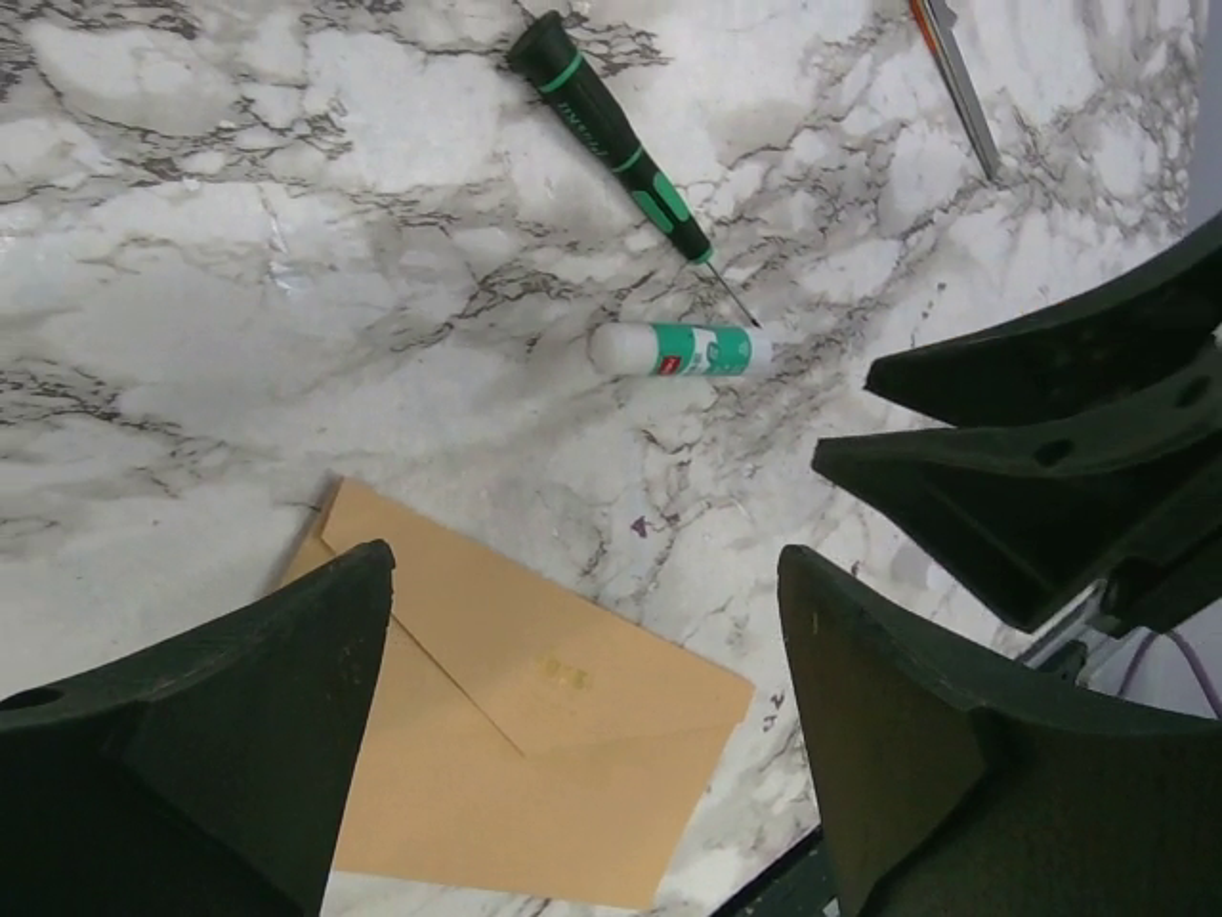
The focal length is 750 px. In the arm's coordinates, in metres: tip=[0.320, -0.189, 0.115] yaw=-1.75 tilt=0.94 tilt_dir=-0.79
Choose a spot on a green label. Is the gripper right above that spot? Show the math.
Green label: pixel (690, 348)
Going straight down, the gripper lands at: (390, 491)
Gap right in the image ≈ 0.104 m
Gap up in the image ≈ 0.043 m
Image right, in the arm's axes = (cos(yaw), sin(yaw)) = (cos(-1.75), sin(-1.75)) = (-0.178, -0.984)
Image up, in the arm's axes = (-sin(yaw), cos(yaw)) = (0.984, -0.178)
Move = gap right × image right + gap up × image up = 0.104 × (-0.178, -0.984) + 0.043 × (0.984, -0.178) = (0.024, -0.110) m
New position = tip + move = (0.320, -0.189) + (0.024, -0.110) = (0.344, -0.299) m
Distance to move = √(0.024² + (-0.110)²) = 0.113 m
Lined up (within 0.02 m)? 0.113 ≥ 0.02, so no
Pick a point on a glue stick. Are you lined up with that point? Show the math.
Glue stick: pixel (625, 348)
Going straight down, the gripper lands at: (390, 491)
Gap right in the image ≈ 0.077 m
Gap up in the image ≈ 0.043 m
Image right, in the arm's axes = (cos(yaw), sin(yaw)) = (cos(-1.75), sin(-1.75)) = (-0.178, -0.984)
Image up, in the arm's axes = (-sin(yaw), cos(yaw)) = (0.984, -0.178)
Move = gap right × image right + gap up × image up = 0.077 × (-0.178, -0.984) + 0.043 × (0.984, -0.178) = (0.029, -0.083) m
New position = tip + move = (0.320, -0.189) + (0.029, -0.083) = (0.349, -0.272) m
Distance to move = √(0.029² + (-0.083)²) = 0.088 m
Lined up (within 0.02 m)? 0.088 ≥ 0.02, so no
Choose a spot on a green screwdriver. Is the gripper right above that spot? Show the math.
Green screwdriver: pixel (545, 56)
Going straight down, the gripper lands at: (390, 491)
Gap right in the image ≈ 0.045 m
Gap up in the image ≈ 0.129 m
Image right, in the arm's axes = (cos(yaw), sin(yaw)) = (cos(-1.75), sin(-1.75)) = (-0.178, -0.984)
Image up, in the arm's axes = (-sin(yaw), cos(yaw)) = (0.984, -0.178)
Move = gap right × image right + gap up × image up = 0.045 × (-0.178, -0.984) + 0.129 × (0.984, -0.178) = (0.119, -0.067) m
New position = tip + move = (0.320, -0.189) + (0.119, -0.067) = (0.439, -0.256) m
Distance to move = √(0.119² + (-0.067)²) = 0.137 m
Lined up (within 0.02 m)? 0.137 ≥ 0.02, so no
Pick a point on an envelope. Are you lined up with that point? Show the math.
Envelope: pixel (545, 740)
Going straight down, the gripper lands at: (390, 491)
Gap right in the image ≈ 0.054 m
Gap up in the image ≈ -0.099 m
Image right, in the arm's axes = (cos(yaw), sin(yaw)) = (cos(-1.75), sin(-1.75)) = (-0.178, -0.984)
Image up, in the arm's axes = (-sin(yaw), cos(yaw)) = (0.984, -0.178)
Move = gap right × image right + gap up × image up = 0.054 × (-0.178, -0.984) + (-0.099) × (0.984, -0.178) = (-0.107, -0.036) m
New position = tip + move = (0.320, -0.189) + (-0.107, -0.036) = (0.213, -0.225) m
Distance to move = √((-0.107)² + (-0.036)²) = 0.113 m
Lined up (within 0.02 m)? 0.113 ≥ 0.02, so no
